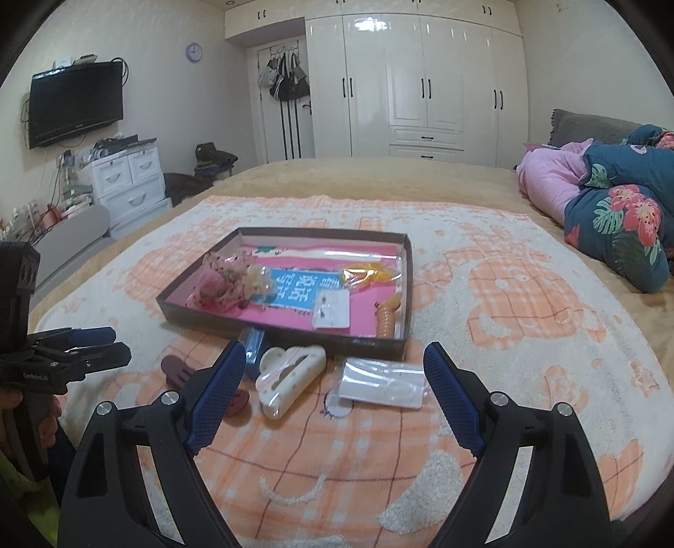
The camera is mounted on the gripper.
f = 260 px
Determine whether point <241, 176> is located at a distance greater than 2 m from the camera. Yes or no?
no

How far off is point <149, 253> from whoever took this picture, in m?
0.472 m

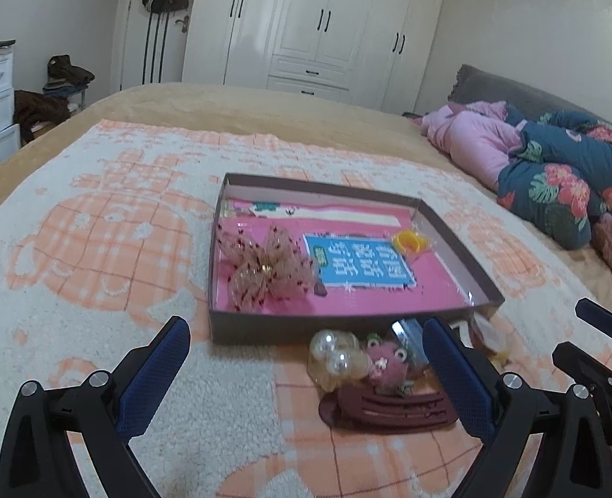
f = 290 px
Determine whether point <203, 48> is located at a distance greater than 3.8 m from the camera. Yes or no?
no

How far off is point <540, 320> from whoever took this picture, in m?
0.288 m

